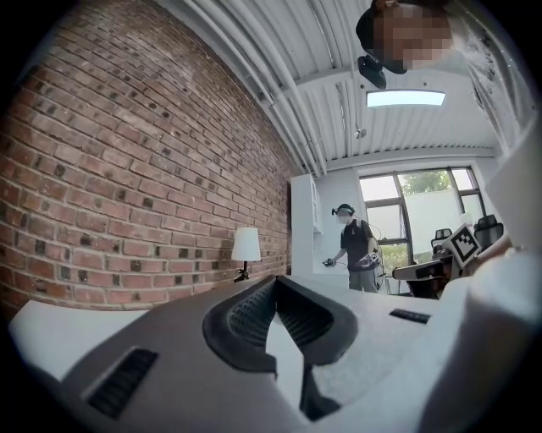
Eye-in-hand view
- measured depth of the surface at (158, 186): 15.9 inches.
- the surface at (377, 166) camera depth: 85.2 inches.
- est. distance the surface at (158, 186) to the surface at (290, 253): 54.7 inches.
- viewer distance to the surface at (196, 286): 19.5 inches.
